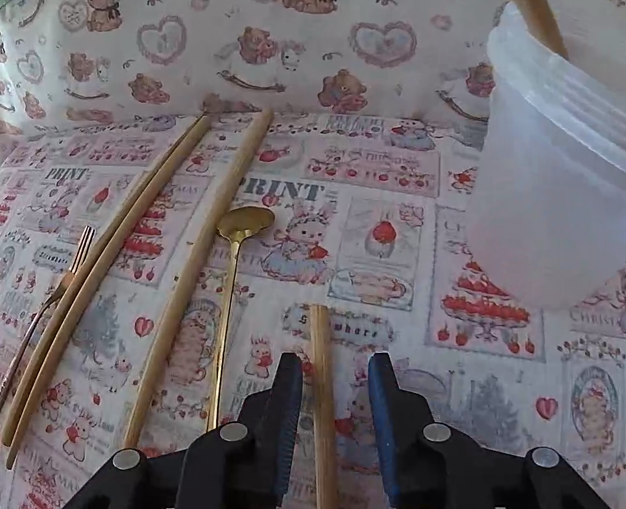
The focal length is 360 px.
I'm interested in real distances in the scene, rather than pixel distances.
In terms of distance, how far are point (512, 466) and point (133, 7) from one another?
0.270 meters

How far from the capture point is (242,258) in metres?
0.163

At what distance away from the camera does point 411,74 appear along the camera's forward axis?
182 mm

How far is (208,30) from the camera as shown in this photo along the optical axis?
0.174 meters

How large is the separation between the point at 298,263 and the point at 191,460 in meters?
0.103

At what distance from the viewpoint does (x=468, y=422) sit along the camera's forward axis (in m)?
0.113

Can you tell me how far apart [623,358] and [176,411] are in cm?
20.0

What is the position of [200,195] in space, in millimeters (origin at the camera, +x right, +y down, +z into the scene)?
(-62, -33, 189)

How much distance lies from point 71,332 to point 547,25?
0.717 feet

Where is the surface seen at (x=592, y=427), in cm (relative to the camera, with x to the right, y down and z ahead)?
(11.5, 7.1, 10.1)

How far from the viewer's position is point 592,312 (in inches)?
5.08

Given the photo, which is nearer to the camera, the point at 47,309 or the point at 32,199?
the point at 47,309

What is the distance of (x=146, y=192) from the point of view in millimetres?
190

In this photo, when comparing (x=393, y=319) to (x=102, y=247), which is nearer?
(x=393, y=319)

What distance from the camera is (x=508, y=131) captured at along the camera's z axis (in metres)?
0.096

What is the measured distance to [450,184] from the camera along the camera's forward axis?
0.178 meters

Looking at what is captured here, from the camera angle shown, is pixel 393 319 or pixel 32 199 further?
pixel 32 199
